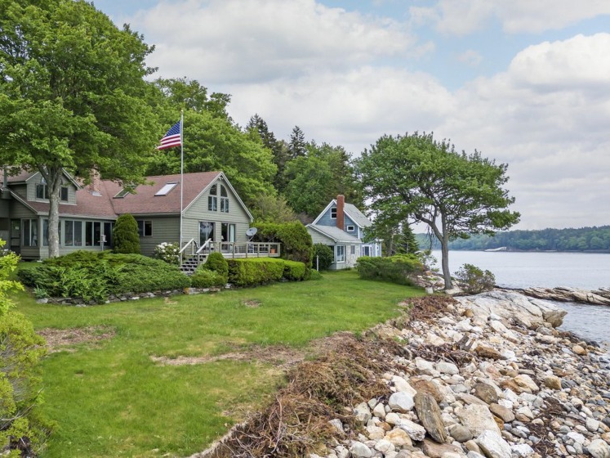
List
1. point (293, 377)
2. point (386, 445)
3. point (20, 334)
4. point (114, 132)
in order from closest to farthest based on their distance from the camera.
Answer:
point (20, 334) < point (386, 445) < point (293, 377) < point (114, 132)

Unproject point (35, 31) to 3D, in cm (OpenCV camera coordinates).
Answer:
(-1157, -847, 1786)

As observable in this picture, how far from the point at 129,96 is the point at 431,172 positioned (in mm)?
17413

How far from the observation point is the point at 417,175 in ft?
85.9

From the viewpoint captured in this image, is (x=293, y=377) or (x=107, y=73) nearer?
(x=293, y=377)

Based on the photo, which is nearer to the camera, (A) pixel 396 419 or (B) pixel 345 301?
(A) pixel 396 419

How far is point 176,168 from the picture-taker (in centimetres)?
3601

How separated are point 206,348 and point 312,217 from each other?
44218 millimetres

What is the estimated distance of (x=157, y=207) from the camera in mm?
27460

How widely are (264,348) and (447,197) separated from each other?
19641 mm

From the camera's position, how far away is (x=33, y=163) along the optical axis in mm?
18528

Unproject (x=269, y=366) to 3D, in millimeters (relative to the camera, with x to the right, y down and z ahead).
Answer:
(-725, 2840, 8633)

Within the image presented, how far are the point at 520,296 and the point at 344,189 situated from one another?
103 feet

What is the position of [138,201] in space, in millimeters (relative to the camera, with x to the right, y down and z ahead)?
(-11500, -1886, 28785)

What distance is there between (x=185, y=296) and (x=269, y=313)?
5122 mm

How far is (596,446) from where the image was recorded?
297 inches

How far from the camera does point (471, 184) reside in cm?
2442

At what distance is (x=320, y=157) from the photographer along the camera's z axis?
205 feet

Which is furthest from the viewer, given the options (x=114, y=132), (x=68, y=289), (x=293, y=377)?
(x=114, y=132)

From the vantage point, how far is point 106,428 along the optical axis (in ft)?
19.6

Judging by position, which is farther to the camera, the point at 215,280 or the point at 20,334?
the point at 215,280

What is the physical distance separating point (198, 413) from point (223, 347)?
3293mm

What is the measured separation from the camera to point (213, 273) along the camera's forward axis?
1938 centimetres
